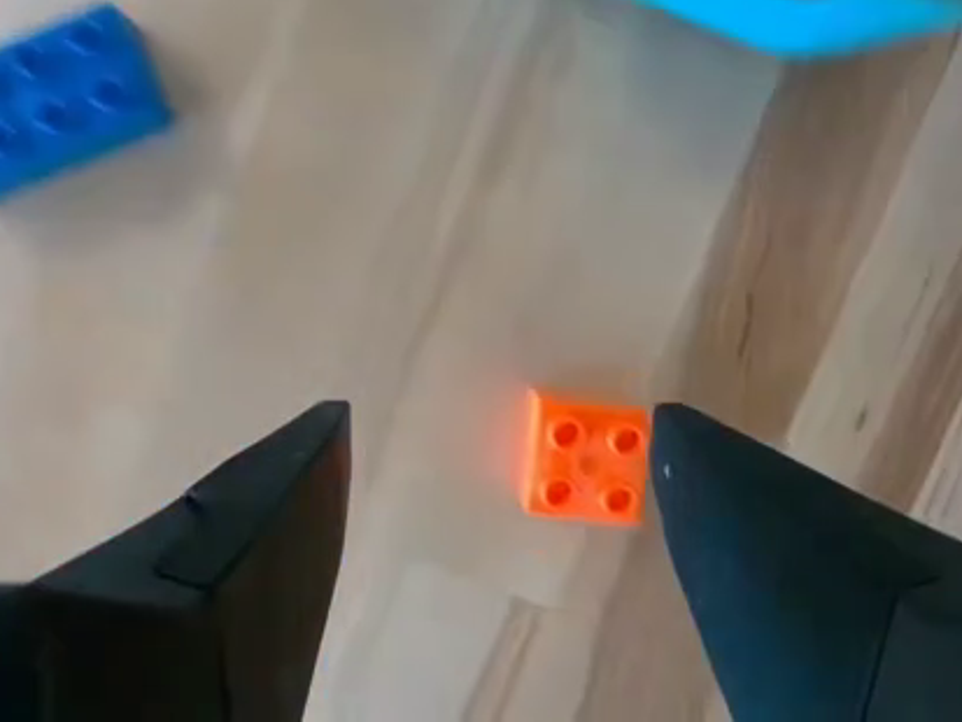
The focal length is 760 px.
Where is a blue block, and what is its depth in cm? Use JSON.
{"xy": [33, 103], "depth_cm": 20.2}
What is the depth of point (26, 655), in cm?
3.5
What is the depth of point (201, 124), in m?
0.218
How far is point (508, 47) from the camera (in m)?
0.217
